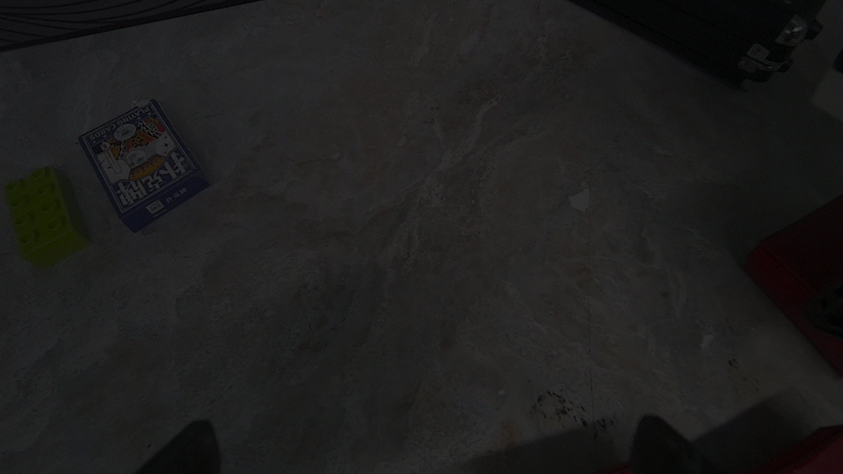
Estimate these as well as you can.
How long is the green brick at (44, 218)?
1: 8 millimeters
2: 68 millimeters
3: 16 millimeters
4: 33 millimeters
2
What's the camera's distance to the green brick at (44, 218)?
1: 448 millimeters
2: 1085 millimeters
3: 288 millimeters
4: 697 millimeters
3
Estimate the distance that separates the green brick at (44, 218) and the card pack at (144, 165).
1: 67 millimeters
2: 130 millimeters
1
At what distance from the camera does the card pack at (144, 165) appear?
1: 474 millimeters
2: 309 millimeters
2
